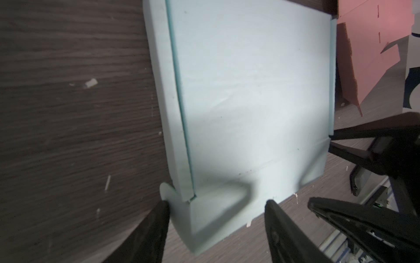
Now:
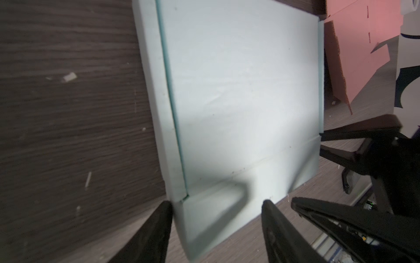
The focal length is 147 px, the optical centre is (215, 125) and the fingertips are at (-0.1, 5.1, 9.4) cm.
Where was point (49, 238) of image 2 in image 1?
[72, 239]
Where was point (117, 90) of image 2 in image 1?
[135, 95]
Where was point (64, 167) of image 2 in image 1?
[86, 171]
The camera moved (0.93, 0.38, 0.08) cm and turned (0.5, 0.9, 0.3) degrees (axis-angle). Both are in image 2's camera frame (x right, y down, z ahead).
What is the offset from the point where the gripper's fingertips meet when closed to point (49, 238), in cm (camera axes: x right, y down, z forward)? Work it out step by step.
Same point in image 1: (72, 239)
Lens distortion: small
With the camera's turn undone = (72, 239) rotated by (-0.5, -0.9, -0.3) degrees = (67, 244)
Shift in x = 67 - 49 = 18 px
Pixels from centre = 67 - 215 = -148 px
Depth = (focal length × move right - pixels from centre × move ahead) / shift = (147 × 0.93 - (-148) × 0.08) / 18 = (136.71 - (-11.84)) / 18 = 148.55 / 18 = 8.3 cm
Right of the camera ≈ -9.3 cm
Down from the camera ≈ 5.9 cm
From the fingertips = (right, down, depth) - fingertips = (-9.3, 5.9, 8.3) - (-0.1, 5.1, 9.4) = (-9.2, 0.8, -1.1) cm
Between the fingers? no
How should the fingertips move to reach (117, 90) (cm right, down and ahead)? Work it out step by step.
Same point in image 1: (135, 95)
Lens distortion: small
With the camera's turn undone = (135, 95) rotated by (-0.5, -0.9, -0.3) degrees = (132, 97)
Shift in x = 132 - 117 = 15 px
Pixels from centre = 132 - 215 = -83 px
Depth = (focal length × move right - pixels from centre × move ahead) / shift = (147 × 0.93 - (-83) × 0.08) / 15 = (136.71 - (-6.64)) / 15 = 143.35 / 15 = 9.6 cm
Right of the camera ≈ -6.4 cm
Down from the camera ≈ -2.1 cm
From the fingertips = (right, down, depth) - fingertips = (-6.4, -2.1, 9.6) - (-0.1, 5.1, 9.4) = (-6.3, -7.2, 0.2) cm
Between the fingers? no
